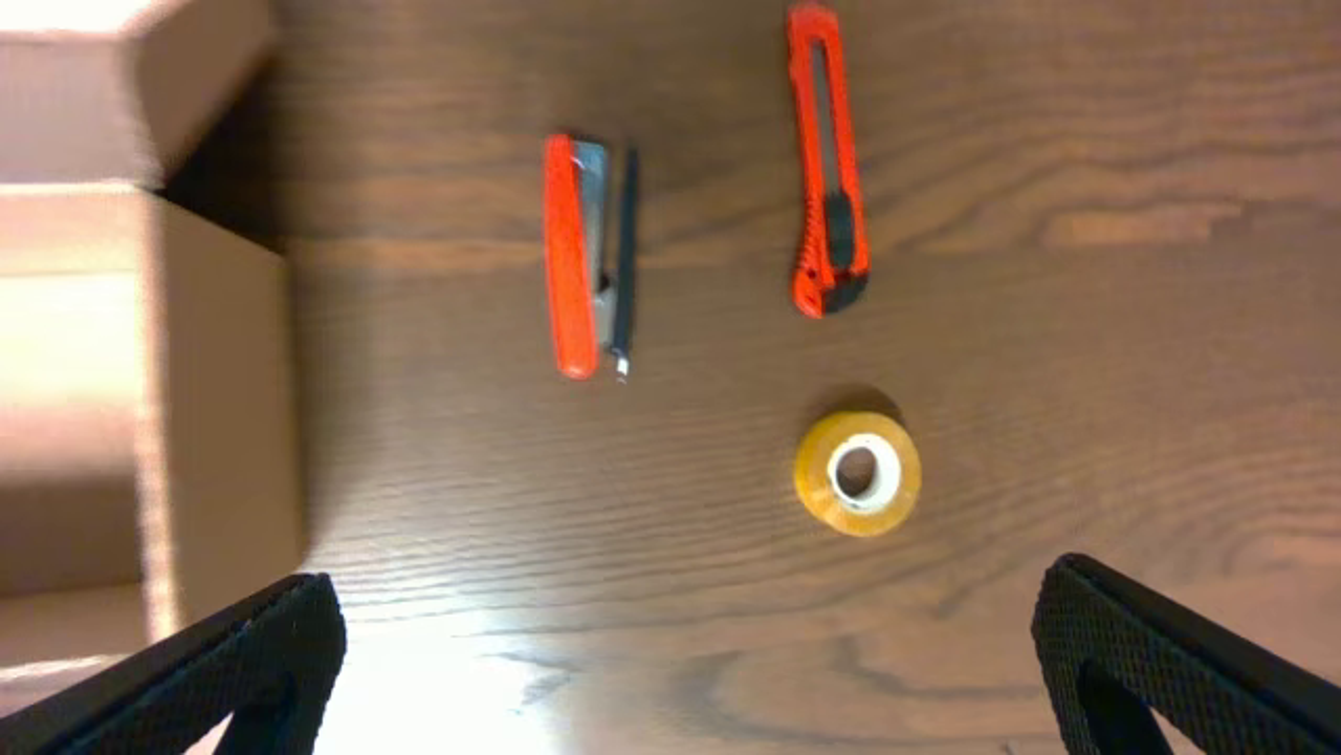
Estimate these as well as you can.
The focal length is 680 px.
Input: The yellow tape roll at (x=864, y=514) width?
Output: 5.8 cm
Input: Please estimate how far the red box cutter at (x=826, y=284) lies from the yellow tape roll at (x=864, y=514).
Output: 10.6 cm
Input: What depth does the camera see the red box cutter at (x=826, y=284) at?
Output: 31.5 cm
